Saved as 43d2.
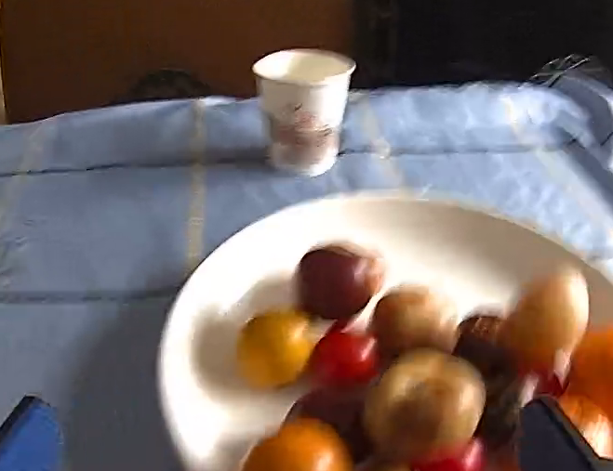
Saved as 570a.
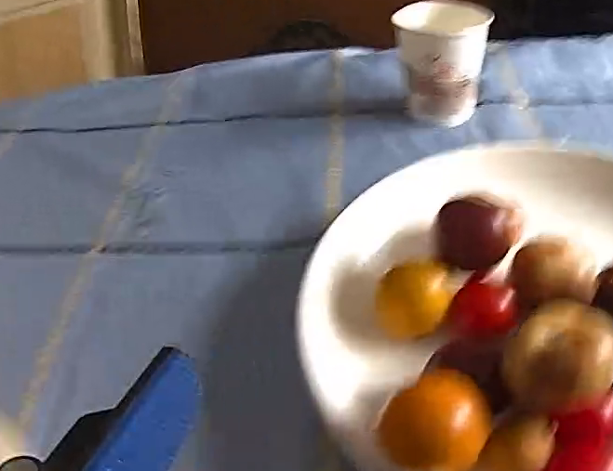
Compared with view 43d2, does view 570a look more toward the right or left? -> left
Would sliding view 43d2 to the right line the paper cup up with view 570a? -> yes
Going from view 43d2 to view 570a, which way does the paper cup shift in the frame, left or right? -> right
